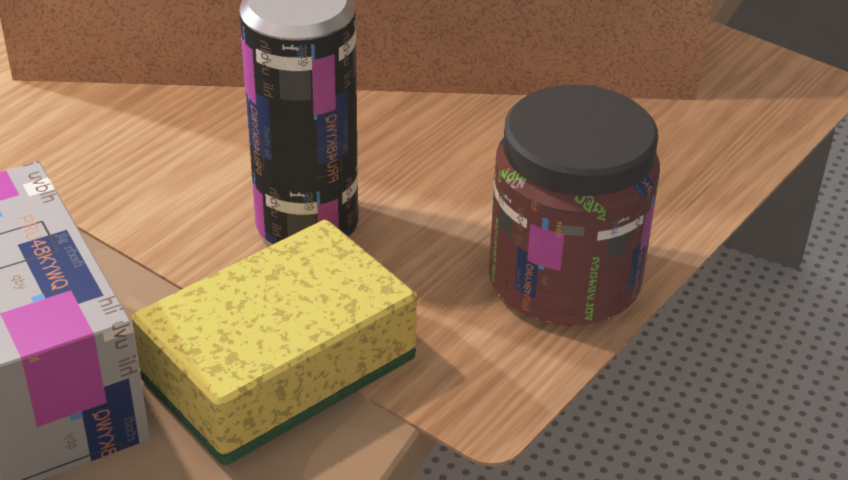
[INFO] Euclidean the sponge at (x=275, y=339)–pixel (x=51, y=0): 29.4 cm.
[INFO] camera range to the can at (x=301, y=113): 66.2 cm.
[INFO] the sponge at (x=275, y=339) depth: 61.7 cm.
[INFO] pixel (x=438, y=457) depth estimate: 150.2 cm.
[INFO] the jar at (x=573, y=204) distance from lens: 63.4 cm.
[INFO] depth of pixel (x=96, y=239): 73.1 cm.
[INFO] pixel (x=191, y=220) z-depth: 74.2 cm.
[INFO] camera depth of pixel (x=33, y=301): 59.0 cm.
